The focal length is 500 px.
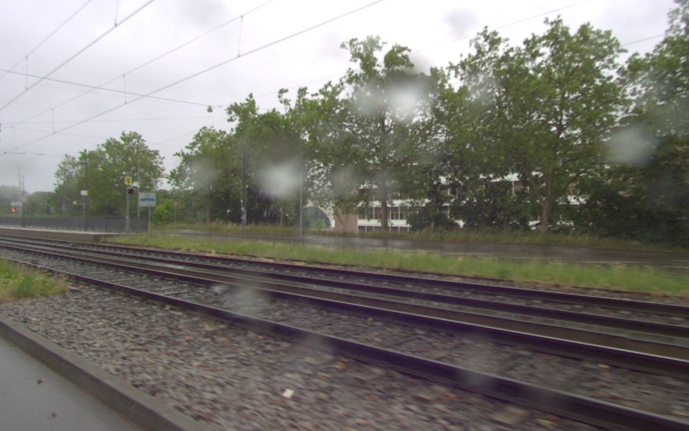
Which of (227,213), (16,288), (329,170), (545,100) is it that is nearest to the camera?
(16,288)

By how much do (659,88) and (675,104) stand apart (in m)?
3.70

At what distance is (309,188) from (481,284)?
34.6 meters

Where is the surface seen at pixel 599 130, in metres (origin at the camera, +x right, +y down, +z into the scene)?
(12.41, -4.00, 23.66)

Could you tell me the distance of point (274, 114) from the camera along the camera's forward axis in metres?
39.2

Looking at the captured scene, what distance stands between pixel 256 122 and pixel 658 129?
28600 millimetres

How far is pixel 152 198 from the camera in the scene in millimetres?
62879

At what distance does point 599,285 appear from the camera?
8806 millimetres

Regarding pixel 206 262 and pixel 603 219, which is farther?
pixel 603 219

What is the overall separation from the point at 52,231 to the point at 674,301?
126 feet

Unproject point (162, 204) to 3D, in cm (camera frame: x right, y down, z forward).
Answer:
(-2267, -135, 6310)

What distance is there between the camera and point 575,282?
30.1 feet

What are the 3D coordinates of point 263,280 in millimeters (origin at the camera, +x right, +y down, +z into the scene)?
(-1572, 1214, 9723)

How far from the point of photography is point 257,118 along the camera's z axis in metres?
40.0

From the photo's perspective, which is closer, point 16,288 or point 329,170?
point 16,288

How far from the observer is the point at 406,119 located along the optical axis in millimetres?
33768

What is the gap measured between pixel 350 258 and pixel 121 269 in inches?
233

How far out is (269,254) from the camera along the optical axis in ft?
52.7

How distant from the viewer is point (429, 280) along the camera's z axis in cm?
978

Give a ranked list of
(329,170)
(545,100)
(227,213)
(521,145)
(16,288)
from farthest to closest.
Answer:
(227,213), (329,170), (521,145), (545,100), (16,288)

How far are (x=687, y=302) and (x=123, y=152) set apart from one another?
68.9m

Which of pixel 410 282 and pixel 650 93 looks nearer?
pixel 410 282

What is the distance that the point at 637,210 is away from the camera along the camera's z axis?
25.5m
